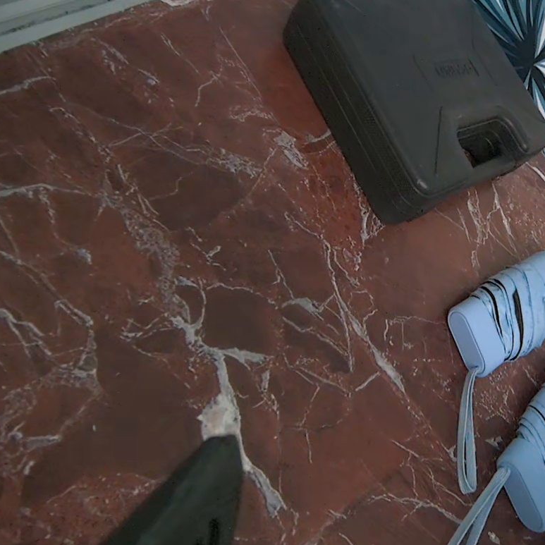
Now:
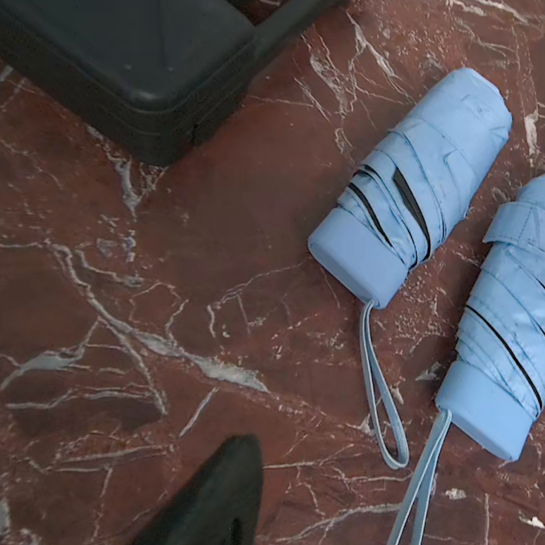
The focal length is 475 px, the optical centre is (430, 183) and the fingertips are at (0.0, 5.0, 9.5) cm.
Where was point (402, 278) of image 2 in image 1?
[498, 364]
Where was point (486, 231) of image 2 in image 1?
out of view
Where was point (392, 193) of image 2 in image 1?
[510, 304]
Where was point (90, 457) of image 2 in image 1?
[311, 373]
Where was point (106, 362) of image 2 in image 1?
[331, 321]
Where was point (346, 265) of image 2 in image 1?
[473, 335]
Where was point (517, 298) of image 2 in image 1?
out of view
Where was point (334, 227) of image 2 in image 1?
[472, 307]
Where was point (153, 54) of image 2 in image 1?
[431, 165]
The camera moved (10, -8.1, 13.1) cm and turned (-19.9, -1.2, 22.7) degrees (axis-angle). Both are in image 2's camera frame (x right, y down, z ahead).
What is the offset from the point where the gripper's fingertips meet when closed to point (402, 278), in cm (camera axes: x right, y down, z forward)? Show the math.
Match in image 1: (498, 364)
Lens distortion: small
With the camera's turn undone = (498, 364) rotated by (19.9, 1.2, -22.7) degrees = (534, 156)
Parallax in x = 534 - 402 = 132 px
Pixels from centre = 534 - 430 = 104 px
Depth = (focal length × move right - pixels from centre × move ahead) / parallax = (475 × 10 - 104 × 13.1) / 132 = (4750 - 1362.4) / 132 = 3387.6 / 132 = 25.7 cm
Right of the camera ≈ -1.5 cm
Down from the camera ≈ 4.8 cm
Offset = (right, down, depth) - fingertips = (-1.5, 4.8, 25.7) - (0.0, 5.0, 9.5) = (-1.5, -0.2, 16.2) cm
Would the fingertips close on that exact spot? no
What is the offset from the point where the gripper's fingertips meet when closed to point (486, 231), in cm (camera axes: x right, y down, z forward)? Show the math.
Match in image 1: out of view, so can't triangulate
Estimated depth ≈ 30.8 cm
Right of the camera ≈ 3.7 cm
Down from the camera ≈ 2.9 cm
Offset = (right, down, depth) - fingertips = (3.7, 2.9, 30.8) - (0.0, 5.0, 9.5) = (3.7, -2.1, 21.3) cm
Would the fingertips close on that exact spot? no
